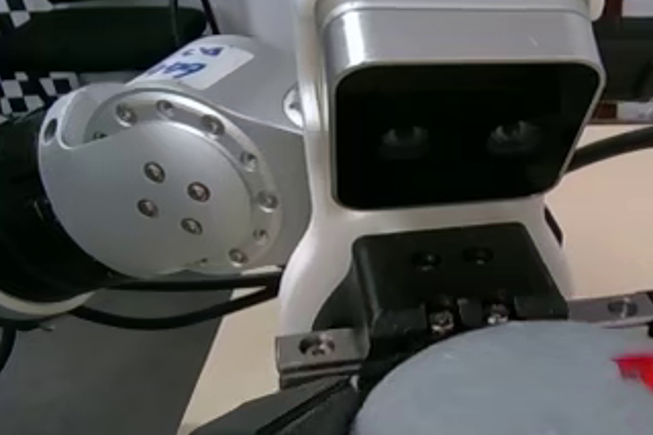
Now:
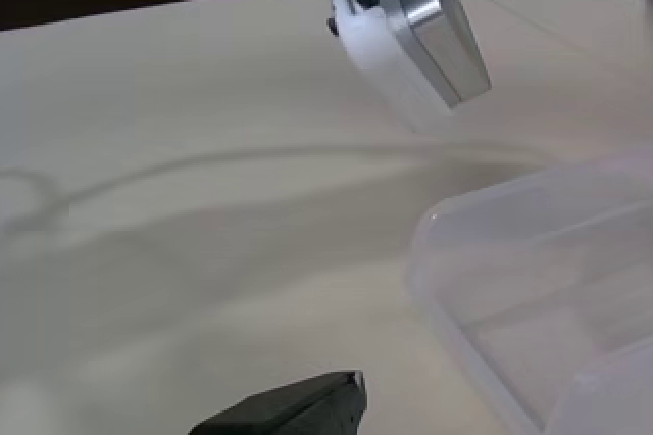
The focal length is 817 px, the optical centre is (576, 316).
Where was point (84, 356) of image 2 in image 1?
out of view
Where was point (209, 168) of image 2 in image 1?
hidden
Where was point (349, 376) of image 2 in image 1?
on the gripper
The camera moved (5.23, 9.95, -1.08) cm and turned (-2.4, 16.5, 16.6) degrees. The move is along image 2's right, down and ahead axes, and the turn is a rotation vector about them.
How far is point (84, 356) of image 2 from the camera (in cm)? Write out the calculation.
In image 1: out of view, so can't triangulate
Depth ≈ 28.4 cm
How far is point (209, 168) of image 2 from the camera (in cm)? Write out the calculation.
In image 1: hidden, so can't triangulate
Depth ≈ 39.4 cm
